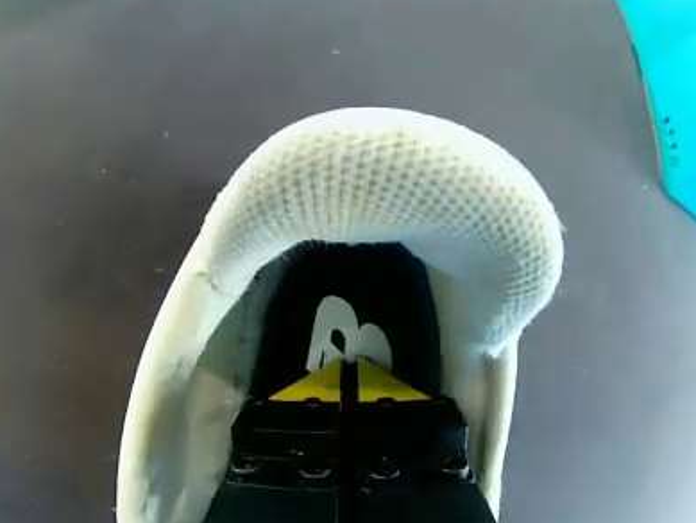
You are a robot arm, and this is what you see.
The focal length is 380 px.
The distance between the lens and point [596, 176] is 20.1 cm.
The vector from point [90, 403] to point [509, 52] has a length of 29.6 cm.
Along the camera's viewing axis, point [90, 403] is 12.1 cm out.
Of point [315, 33] and point [138, 346], the camera is farther from point [315, 33].
Seen from the camera, point [389, 334] lies at a depth of 10.7 cm.
